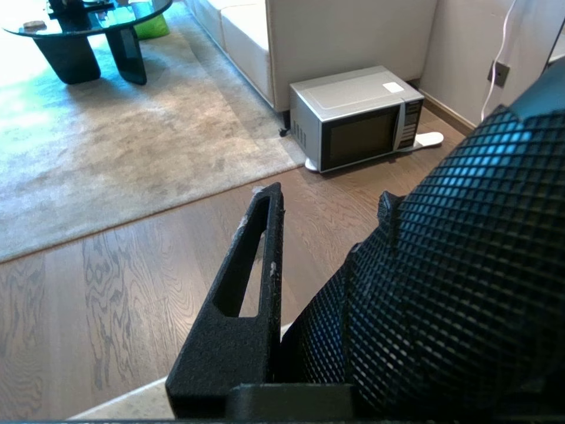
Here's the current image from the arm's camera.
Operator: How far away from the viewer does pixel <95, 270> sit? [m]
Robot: Pixel <95, 270> sits about 1.38 metres away.
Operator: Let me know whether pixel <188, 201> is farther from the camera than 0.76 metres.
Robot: yes
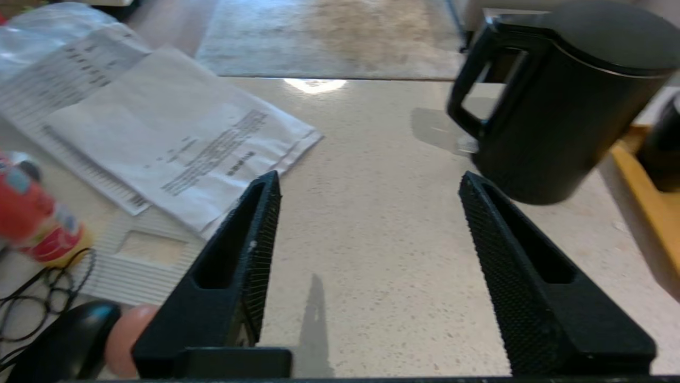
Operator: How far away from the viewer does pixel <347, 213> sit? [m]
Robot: Pixel <347, 213> sits about 0.41 metres away.
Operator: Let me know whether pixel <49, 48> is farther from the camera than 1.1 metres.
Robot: no
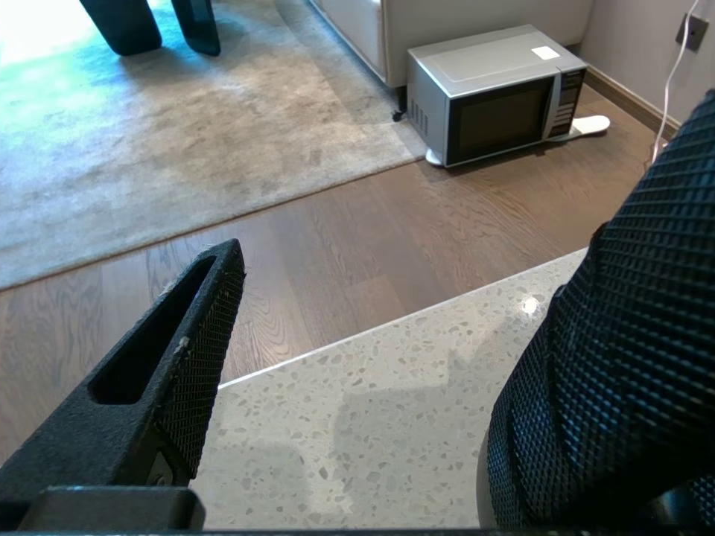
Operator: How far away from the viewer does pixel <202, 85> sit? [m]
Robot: Pixel <202, 85> sits about 2.12 metres away.
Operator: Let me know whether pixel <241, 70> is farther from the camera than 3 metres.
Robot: no
